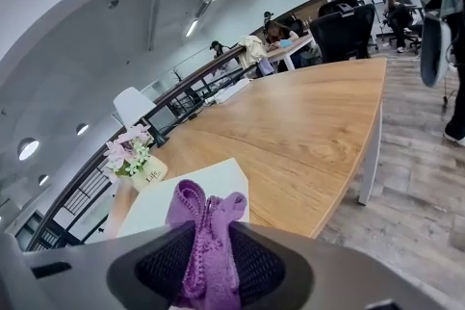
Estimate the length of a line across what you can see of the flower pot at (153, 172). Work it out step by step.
True span ~ 12.1 cm
Edges: (136, 189), (162, 162)
Apparent span = sqrt((162 - 136)**2 + (189 - 162)**2) = 37 px
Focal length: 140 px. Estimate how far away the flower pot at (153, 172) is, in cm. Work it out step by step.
Distance from the camera = focal length * true span / apparent span = 140 * 12.1 / 37 = 45.8 cm
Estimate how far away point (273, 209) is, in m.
0.178
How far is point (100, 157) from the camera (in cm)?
90.1
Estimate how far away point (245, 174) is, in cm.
26.1
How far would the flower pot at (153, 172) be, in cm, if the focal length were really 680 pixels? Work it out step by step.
Distance from the camera = focal length * true span / apparent span = 680 * 12.1 / 37 = 222.4 cm
